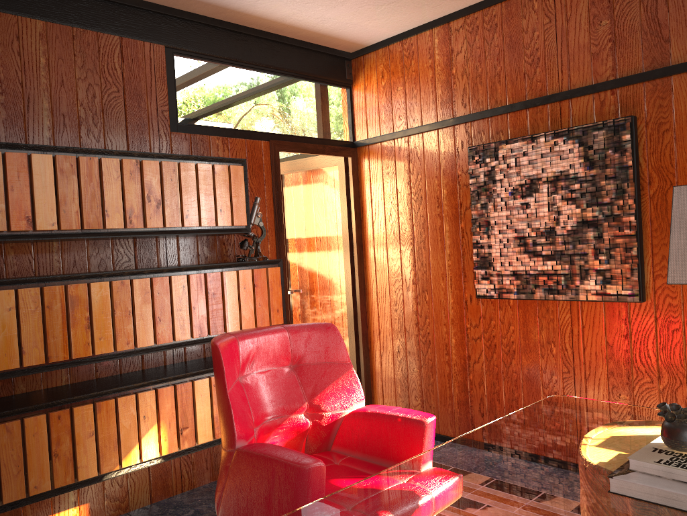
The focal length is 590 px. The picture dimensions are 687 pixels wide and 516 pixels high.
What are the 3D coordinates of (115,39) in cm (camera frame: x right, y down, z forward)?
(-114, -109, 298)

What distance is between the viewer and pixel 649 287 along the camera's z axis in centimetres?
279

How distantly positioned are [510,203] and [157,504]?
242 centimetres

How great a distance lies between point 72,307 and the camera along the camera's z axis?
8.19ft

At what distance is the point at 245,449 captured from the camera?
72.8 inches

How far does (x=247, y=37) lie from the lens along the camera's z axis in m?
3.53

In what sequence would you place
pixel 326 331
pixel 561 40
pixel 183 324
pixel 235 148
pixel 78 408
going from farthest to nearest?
pixel 235 148 > pixel 561 40 > pixel 183 324 > pixel 78 408 > pixel 326 331

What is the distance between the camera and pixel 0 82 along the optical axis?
2617mm

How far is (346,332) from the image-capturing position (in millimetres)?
4213

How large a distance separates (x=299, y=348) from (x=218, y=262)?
119 centimetres

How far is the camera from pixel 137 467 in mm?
2694

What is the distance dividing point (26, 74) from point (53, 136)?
0.28 meters

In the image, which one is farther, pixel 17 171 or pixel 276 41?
pixel 276 41

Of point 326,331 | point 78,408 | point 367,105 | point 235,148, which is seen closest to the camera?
point 326,331

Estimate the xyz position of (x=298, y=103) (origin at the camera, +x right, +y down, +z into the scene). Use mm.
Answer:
(-290, -987, 3815)

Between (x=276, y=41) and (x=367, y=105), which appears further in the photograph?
(x=367, y=105)

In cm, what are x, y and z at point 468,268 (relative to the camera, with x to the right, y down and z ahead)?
(74, 6, 352)

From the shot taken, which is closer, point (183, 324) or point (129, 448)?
point (129, 448)

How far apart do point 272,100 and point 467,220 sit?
1398 millimetres

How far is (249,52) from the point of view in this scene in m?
3.53

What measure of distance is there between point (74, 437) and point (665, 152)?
9.45 feet

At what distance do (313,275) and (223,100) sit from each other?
147cm

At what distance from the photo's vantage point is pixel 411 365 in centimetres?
388
